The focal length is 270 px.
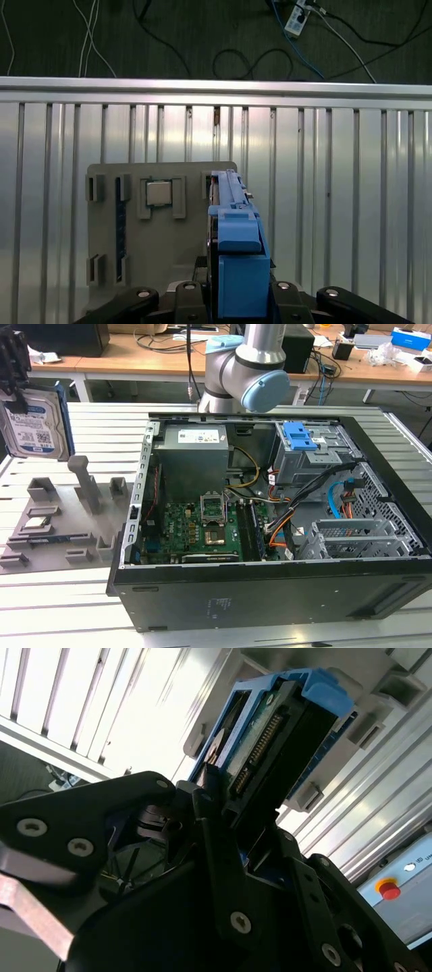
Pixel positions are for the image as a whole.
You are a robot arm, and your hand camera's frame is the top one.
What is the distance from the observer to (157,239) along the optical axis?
0.368 m

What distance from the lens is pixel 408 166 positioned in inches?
15.00

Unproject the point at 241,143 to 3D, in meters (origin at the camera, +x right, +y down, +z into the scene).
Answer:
(0.038, -0.030, 0.383)

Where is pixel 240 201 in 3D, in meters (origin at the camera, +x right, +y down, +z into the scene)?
(0.013, 0.019, 0.138)

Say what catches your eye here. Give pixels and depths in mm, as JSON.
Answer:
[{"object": "processor chip", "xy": [158, 193], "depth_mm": 361}]

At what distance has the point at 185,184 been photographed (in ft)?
1.208

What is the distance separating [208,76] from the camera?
123.4 cm

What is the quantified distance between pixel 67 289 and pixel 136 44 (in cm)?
114.7

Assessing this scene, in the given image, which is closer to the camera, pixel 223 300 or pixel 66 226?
pixel 223 300

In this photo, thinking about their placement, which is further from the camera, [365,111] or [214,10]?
[214,10]

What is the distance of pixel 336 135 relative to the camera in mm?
382

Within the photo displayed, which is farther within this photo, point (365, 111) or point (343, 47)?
point (343, 47)

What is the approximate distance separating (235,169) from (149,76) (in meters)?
1.013

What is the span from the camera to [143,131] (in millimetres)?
382

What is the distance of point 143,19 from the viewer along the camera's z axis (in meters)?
1.241

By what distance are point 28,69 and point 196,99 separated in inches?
49.48

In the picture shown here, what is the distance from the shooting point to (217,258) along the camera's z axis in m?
0.115

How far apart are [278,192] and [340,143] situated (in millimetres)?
113
